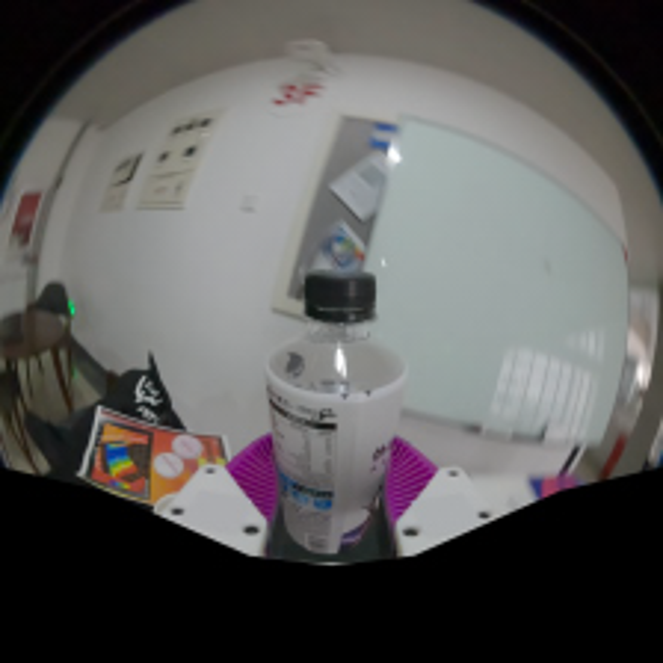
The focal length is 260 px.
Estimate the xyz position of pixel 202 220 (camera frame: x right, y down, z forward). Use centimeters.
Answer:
(-66.9, -57.1, 113.3)

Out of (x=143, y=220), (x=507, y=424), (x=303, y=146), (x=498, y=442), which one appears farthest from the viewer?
(x=143, y=220)

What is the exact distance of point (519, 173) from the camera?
555mm

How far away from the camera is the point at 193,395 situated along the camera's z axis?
1251mm

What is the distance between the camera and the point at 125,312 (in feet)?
4.280

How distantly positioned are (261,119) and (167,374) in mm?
1551

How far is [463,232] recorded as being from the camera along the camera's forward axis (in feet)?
1.940

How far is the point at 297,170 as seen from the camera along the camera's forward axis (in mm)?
1027

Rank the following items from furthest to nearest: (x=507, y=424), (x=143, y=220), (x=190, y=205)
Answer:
1. (x=143, y=220)
2. (x=190, y=205)
3. (x=507, y=424)

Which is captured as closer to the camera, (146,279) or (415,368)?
(415,368)

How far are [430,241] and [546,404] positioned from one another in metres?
0.596

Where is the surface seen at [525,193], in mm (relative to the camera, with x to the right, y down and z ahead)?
(620, -439, 554)

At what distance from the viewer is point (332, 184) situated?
994mm

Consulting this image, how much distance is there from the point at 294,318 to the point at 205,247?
1.972 feet

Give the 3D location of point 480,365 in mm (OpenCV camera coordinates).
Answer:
(382, 89, 582)

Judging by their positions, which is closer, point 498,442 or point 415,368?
point 415,368

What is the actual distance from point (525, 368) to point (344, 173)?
1014 millimetres

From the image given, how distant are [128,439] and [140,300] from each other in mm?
1294

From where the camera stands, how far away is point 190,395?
4.118 feet

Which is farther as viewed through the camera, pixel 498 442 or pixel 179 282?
pixel 179 282

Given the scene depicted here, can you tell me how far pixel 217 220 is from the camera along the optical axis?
1.119 metres

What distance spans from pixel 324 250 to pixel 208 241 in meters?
0.607

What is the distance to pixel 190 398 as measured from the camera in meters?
1.258
